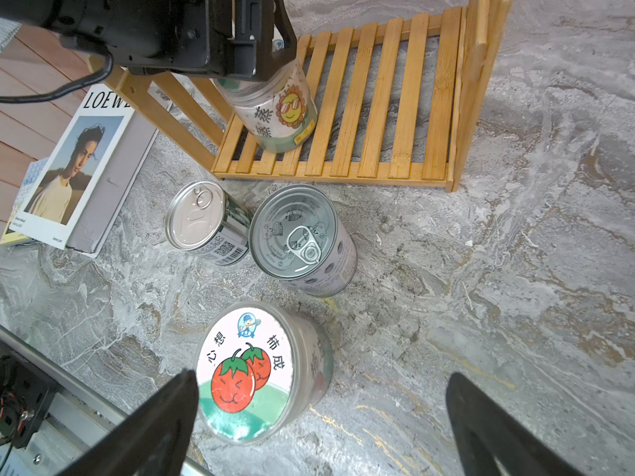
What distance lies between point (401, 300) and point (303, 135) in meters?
0.196

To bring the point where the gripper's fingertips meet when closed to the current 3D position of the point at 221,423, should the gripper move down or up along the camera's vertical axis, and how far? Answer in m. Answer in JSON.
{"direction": "down", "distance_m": 0.063}

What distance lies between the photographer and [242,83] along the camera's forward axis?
9.64 inches

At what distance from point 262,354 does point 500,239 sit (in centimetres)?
21.8

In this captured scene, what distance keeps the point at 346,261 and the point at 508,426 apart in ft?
0.558

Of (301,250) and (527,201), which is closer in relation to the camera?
(301,250)

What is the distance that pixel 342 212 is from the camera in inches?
11.52

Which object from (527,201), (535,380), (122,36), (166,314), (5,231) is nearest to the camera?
(122,36)

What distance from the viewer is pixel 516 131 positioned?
0.257m

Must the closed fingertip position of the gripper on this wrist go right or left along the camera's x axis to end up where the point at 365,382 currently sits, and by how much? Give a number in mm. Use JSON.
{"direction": "right", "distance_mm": 40}

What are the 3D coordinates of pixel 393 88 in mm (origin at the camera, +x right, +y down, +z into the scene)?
(92, -169, 318)

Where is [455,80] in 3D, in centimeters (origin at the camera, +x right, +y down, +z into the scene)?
(14.4, -15.3, 27.3)

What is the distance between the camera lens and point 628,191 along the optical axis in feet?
0.700

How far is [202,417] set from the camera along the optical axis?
18.0 cm

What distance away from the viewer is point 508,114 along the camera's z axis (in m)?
0.265

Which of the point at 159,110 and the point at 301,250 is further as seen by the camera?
the point at 159,110

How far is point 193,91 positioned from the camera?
457mm

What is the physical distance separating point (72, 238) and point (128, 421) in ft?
1.415

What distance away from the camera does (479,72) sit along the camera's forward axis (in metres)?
0.145

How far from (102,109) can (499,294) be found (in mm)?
616

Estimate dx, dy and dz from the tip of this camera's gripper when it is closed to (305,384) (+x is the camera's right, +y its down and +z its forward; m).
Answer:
(-0.010, 0.042, 0.084)

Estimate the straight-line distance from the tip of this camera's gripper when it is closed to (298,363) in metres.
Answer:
0.084

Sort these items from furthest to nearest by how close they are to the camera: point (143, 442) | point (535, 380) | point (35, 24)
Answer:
point (535, 380) → point (35, 24) → point (143, 442)

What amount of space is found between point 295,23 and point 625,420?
0.559m

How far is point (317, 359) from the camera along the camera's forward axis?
0.205 metres

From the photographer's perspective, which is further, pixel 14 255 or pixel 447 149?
pixel 14 255

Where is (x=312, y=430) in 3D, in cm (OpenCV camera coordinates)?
(-0.4, 15.8, 23.7)
